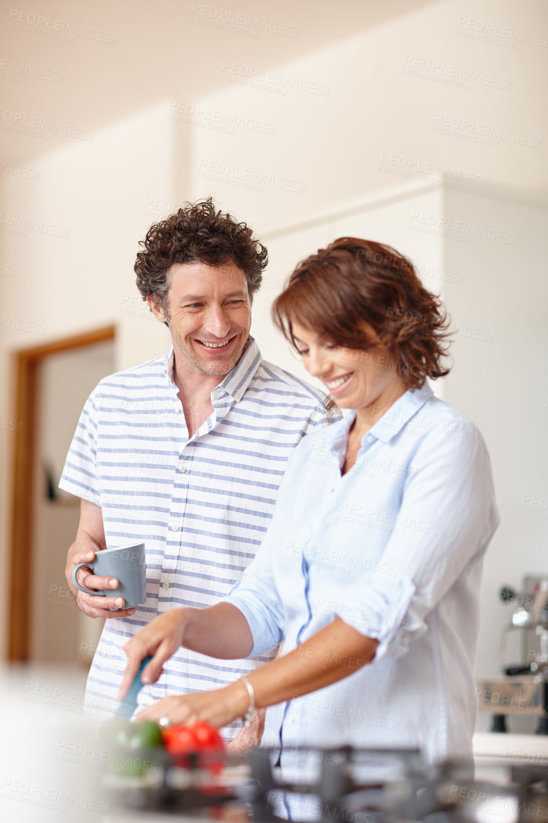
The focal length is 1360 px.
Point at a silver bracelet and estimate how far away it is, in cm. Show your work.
Location: (252, 701)
Edges: (246, 677), (250, 724)
Apparent size = √((250 − 246)² + (724 − 677)²) = 47 px
True size ≈ 5.9 cm
Distance from the camera = focal length × true size / apparent size = 1360 × 5.9 / 47 = 170.7 cm
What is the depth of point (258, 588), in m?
1.98
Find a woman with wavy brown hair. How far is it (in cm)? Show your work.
Location: (359, 533)
Edges: (326, 743), (396, 253)
Apparent size = √((396 − 326)² + (743 − 253)²) = 495 px
True size ≈ 66.2 cm
Distance from the camera = focal length × true size / apparent size = 1360 × 66.2 / 495 = 181.9 cm
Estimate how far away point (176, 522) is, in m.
2.32
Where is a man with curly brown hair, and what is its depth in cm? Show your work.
Location: (187, 449)
Edges: (146, 704), (212, 202)
Apparent size = √((212 − 146)² + (704 − 202)²) = 506 px
True size ≈ 88.5 cm
Distance from the camera = focal length × true size / apparent size = 1360 × 88.5 / 506 = 237.9 cm
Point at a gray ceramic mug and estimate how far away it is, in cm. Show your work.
Location: (123, 573)
Edges: (75, 565), (146, 578)
Apparent size = √((146 − 75)² + (578 − 565)²) = 72 px
True size ≈ 11.5 cm
Distance from the camera = focal length × true size / apparent size = 1360 × 11.5 / 72 = 217.2 cm
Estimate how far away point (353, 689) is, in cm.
181.2
